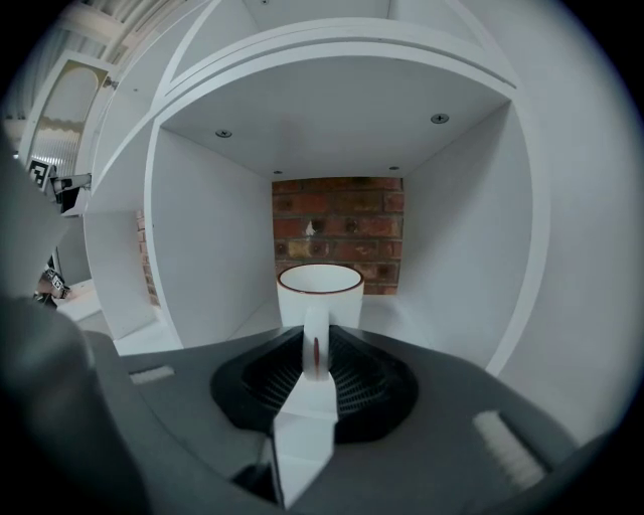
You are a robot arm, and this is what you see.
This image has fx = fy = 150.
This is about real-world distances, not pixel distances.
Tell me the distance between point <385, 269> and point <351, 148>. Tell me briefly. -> roughly 30.8 cm
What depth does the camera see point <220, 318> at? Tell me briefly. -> Looks like 15.7 cm.
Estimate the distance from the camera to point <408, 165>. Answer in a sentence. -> The depth is 19.0 cm.
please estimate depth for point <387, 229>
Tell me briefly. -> About 36.0 cm from the camera.
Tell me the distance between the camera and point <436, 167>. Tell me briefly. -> 14.6 cm or so.
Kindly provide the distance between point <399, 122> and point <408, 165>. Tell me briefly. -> Looks like 11.0 cm.
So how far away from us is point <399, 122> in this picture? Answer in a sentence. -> It's roughly 9.9 cm from the lens.
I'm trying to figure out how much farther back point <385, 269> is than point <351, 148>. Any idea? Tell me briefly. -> Close to 22.1 cm.
